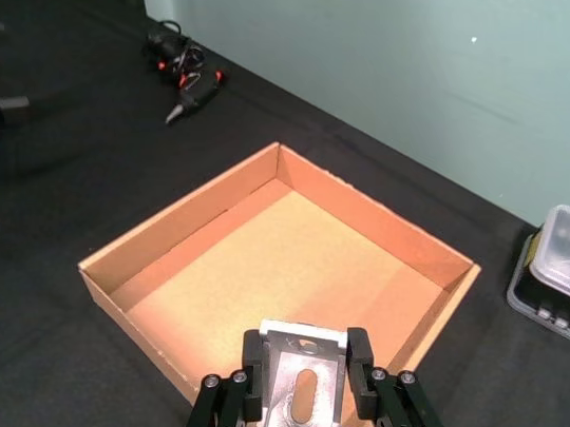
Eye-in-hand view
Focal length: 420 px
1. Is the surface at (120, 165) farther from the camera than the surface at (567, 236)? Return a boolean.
true
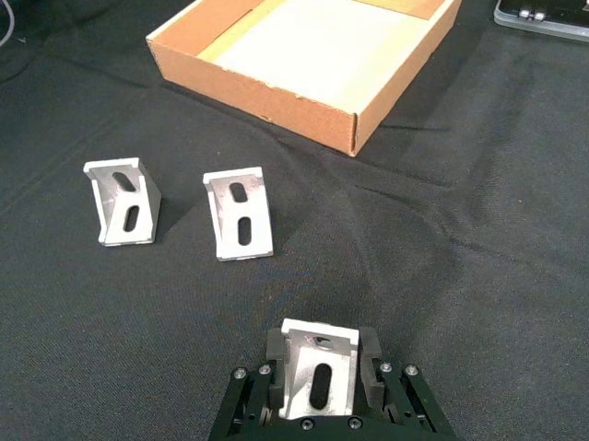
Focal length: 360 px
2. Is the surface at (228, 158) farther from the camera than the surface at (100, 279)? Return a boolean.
true
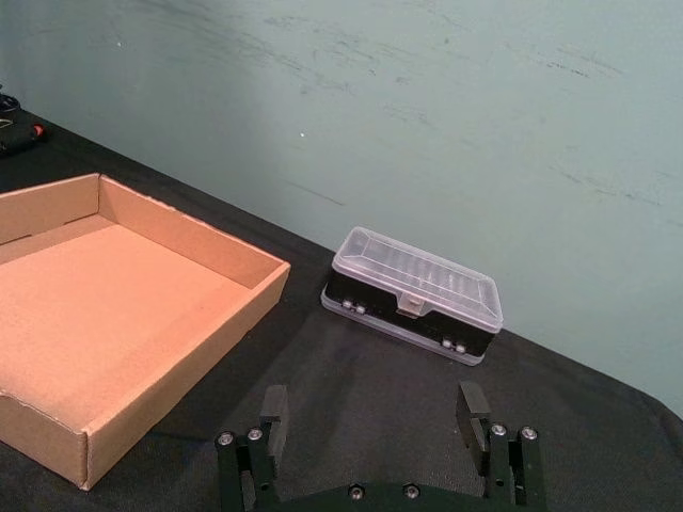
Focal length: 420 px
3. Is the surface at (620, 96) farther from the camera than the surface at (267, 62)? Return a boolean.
false
